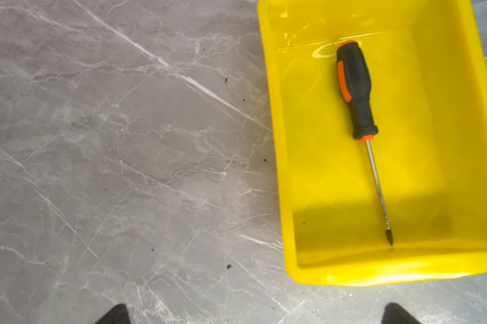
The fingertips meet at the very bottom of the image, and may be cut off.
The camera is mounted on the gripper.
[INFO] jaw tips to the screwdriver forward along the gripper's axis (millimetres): 209
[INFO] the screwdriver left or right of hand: right
